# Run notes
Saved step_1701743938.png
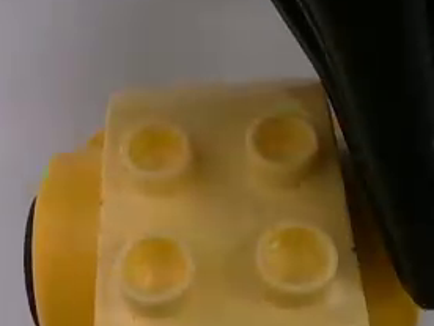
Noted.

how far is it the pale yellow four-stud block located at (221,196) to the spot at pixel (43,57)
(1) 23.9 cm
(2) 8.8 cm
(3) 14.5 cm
2

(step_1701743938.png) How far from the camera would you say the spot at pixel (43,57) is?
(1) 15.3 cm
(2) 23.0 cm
1

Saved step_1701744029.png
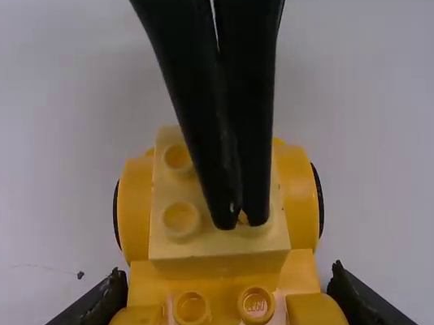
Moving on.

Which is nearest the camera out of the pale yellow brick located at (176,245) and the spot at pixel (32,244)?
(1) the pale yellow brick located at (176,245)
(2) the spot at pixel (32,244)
1

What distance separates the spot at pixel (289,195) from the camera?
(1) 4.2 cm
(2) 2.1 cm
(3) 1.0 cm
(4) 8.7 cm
4

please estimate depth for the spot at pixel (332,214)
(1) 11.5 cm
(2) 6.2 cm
1

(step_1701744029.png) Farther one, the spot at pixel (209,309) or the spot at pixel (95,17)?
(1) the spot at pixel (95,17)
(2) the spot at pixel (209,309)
1

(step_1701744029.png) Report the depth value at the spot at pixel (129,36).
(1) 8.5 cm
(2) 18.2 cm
2

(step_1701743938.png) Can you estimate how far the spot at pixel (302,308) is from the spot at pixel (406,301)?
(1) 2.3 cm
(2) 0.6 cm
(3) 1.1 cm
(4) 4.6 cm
1

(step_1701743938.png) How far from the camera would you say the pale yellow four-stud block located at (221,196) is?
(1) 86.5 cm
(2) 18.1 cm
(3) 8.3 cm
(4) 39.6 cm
3

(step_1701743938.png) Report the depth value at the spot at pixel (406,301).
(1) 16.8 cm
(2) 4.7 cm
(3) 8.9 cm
3

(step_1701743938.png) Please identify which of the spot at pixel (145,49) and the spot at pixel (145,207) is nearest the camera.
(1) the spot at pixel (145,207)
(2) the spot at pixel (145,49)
1

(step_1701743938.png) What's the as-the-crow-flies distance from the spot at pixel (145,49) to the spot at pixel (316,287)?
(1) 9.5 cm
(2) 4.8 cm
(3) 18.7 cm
1

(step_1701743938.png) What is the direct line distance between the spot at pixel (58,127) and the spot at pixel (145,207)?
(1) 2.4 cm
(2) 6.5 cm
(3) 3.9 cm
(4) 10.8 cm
2

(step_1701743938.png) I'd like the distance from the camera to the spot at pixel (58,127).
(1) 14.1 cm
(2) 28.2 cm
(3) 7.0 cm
1

